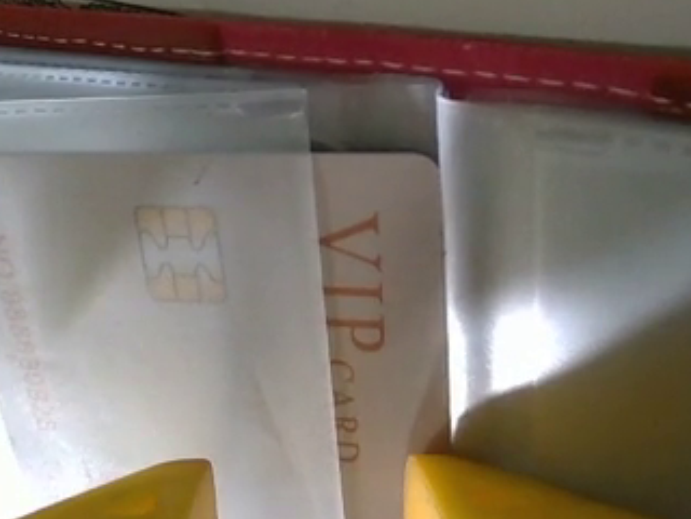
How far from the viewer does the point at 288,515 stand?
0.108m

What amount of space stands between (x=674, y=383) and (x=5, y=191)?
7.4cm

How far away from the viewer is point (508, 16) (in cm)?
7.2

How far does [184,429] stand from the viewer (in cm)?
10.6

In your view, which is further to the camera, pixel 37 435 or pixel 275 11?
pixel 37 435

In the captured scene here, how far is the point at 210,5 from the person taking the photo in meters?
0.087

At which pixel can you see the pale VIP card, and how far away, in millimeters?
(372, 286), 86 millimeters

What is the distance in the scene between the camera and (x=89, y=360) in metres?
0.106

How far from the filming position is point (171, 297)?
96 millimetres

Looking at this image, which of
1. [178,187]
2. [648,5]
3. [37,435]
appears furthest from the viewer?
[37,435]

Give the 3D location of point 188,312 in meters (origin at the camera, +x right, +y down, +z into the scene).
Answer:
(-0.018, 0.006, 0.096)

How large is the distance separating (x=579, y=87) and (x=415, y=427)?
0.138ft

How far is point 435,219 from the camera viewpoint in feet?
0.262

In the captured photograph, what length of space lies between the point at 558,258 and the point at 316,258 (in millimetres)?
25

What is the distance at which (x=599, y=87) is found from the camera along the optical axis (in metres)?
0.069

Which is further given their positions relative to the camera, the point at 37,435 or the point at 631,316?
the point at 37,435

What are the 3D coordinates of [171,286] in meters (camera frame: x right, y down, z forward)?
(-0.020, 0.003, 0.095)

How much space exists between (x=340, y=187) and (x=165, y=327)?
1.19 inches
